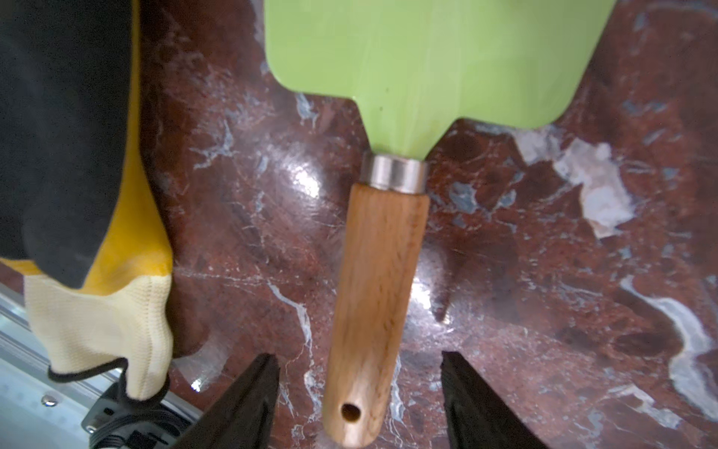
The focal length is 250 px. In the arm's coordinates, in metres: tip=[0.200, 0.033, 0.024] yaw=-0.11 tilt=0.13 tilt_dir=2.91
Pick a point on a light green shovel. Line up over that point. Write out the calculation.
Light green shovel: at (427, 58)
Spot straight below the gripper: (357, 365)
Error right in the image ~ 0.016 m
Error up in the image ~ 0.093 m
Image right, in the arm's axes = (cos(yaw), sin(yaw)) = (cos(-0.11), sin(-0.11)) = (0.994, -0.110)
Image up, in the arm's axes = (-sin(yaw), cos(yaw)) = (0.110, 0.994)
Move = error right * image right + error up * image up = 0.016 * (0.994, -0.110) + 0.093 * (0.110, 0.994) = (0.026, 0.091) m
New position = tip + move = (0.200, 0.033) + (0.026, 0.091) = (0.226, 0.124) m
Length of the move = sqrt(0.026**2 + 0.091**2) = 0.095 m
Lined up already (within 0.02 m)? 0.095 >= 0.02, so no
